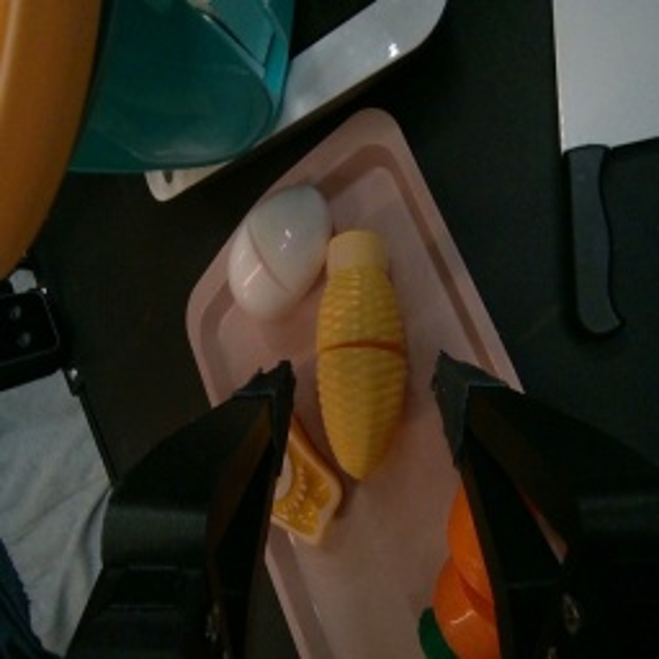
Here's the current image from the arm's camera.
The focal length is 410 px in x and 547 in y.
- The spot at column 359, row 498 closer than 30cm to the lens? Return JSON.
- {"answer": true}
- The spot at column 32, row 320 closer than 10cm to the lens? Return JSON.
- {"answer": false}
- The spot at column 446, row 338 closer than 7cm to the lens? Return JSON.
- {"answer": false}
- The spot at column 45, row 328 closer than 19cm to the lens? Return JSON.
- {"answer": false}
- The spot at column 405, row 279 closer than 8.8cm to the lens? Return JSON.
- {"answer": false}
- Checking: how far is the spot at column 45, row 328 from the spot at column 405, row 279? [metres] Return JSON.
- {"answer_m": 0.260}
